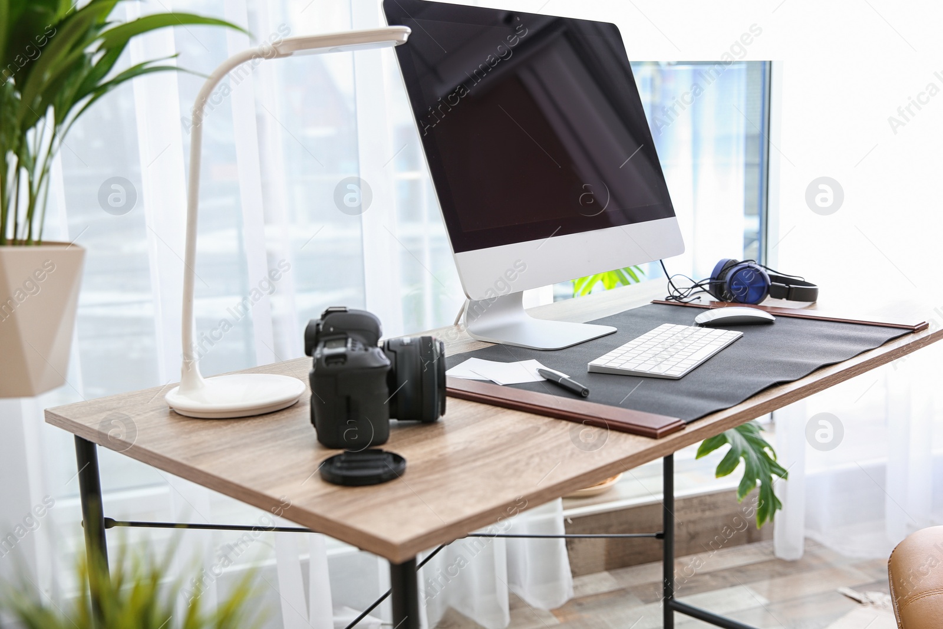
Question: At what distance from the camera does the blue headphones appear? No need to be exact. Don't use digits.
Answer: One hundred seventy-eight centimetres

Question: Which would the camera see as farther away: the white desk lamp or the black dslr camera?
Answer: The white desk lamp

Question: Find the distance between the gray desk mat and the camera. No need to be exact. Don't use digits.
Answer: One hundred thirty-eight centimetres

Question: what is distance between the black dslr camera seen at (369, 378) and the white desk lamp seen at (247, 386)
No need to be exact. Don't use digits.
Answer: Twenty-six centimetres

Question: Could you estimate how much farther the point at (317, 190) is from the camera than the monitor aluminum stand seen at (523, 326)? No need to be exact. Don't use digits.
Answer: Forty-eight centimetres

